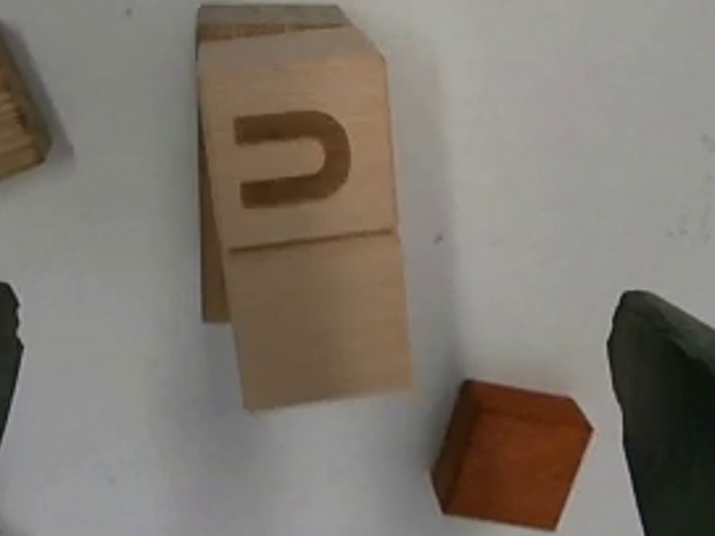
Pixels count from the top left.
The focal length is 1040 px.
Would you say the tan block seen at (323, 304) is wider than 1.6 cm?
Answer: yep
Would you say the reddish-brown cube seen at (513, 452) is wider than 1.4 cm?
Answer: yep
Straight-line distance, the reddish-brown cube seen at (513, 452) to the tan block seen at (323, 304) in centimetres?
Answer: 9.0
